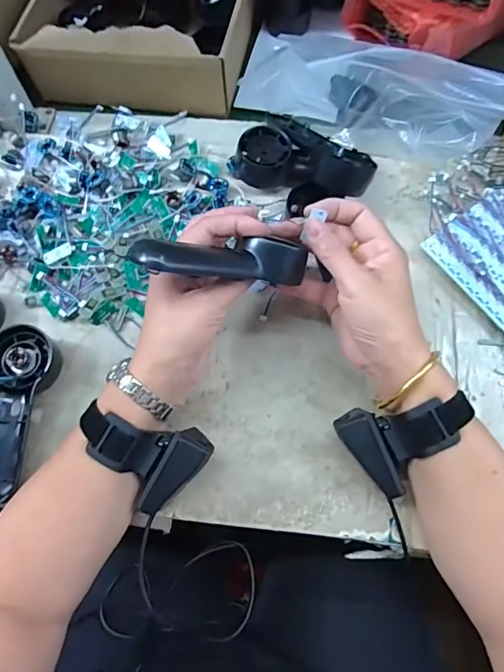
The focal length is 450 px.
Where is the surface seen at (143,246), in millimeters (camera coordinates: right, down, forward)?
(-71, -59, 296)

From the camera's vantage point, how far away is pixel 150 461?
348 mm

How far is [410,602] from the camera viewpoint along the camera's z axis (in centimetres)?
44.8

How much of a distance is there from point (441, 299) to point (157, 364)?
0.934 ft

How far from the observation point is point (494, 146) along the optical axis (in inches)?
20.16

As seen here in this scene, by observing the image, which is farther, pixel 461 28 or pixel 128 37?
pixel 461 28

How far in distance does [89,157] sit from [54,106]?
133 mm

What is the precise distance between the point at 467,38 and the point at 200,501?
2.009 feet

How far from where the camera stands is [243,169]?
48.3 centimetres

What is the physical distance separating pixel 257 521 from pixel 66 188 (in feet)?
1.303

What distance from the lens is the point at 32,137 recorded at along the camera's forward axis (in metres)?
0.529

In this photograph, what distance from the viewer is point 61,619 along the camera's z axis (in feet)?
1.074

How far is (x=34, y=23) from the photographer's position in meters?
0.528

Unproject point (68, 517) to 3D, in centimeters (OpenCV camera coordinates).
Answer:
(-13.2, 13.0, 33.0)

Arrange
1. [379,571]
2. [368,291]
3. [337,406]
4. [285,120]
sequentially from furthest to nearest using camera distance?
[285,120] > [379,571] > [337,406] > [368,291]

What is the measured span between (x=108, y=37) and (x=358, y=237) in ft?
1.180

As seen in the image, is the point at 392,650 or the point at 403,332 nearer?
the point at 403,332

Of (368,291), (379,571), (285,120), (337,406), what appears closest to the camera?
(368,291)

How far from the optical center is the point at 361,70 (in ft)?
1.515

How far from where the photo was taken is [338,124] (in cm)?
52.0

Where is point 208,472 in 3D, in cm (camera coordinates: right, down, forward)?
(-3.8, 11.9, 39.8)

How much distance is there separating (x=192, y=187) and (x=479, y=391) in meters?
0.354

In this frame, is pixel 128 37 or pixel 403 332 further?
pixel 128 37
